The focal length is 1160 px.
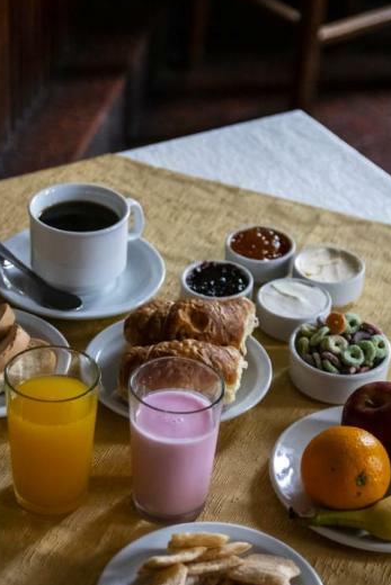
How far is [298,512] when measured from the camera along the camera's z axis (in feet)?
3.61

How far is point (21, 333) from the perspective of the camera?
1232mm

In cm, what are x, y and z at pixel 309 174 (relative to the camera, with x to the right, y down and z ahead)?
(17, -18, 177)

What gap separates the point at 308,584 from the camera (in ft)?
3.27

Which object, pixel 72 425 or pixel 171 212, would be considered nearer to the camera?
pixel 72 425

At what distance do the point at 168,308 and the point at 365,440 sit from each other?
0.28m

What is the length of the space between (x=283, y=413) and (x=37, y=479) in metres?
0.30

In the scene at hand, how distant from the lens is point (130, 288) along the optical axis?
1.42 meters

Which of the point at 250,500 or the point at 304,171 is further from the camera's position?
the point at 304,171

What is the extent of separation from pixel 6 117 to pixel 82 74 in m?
0.43

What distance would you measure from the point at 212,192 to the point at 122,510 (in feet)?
2.20

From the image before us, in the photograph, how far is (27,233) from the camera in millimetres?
1506

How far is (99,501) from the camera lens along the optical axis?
1118 millimetres

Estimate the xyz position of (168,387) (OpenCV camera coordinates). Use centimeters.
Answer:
(-3, 9, 113)

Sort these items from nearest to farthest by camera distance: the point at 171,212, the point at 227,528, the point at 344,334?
the point at 227,528 < the point at 344,334 < the point at 171,212

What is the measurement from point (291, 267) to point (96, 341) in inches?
11.6

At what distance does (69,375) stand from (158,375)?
0.09 m

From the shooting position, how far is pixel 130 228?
59.2 inches

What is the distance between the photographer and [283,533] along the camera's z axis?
3.57ft

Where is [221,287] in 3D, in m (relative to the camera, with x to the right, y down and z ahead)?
(0.03, -0.01, 1.37)

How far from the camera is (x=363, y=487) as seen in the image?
107 cm

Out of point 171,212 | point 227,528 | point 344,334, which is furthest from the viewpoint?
point 171,212

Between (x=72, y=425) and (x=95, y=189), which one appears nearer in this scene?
(x=72, y=425)
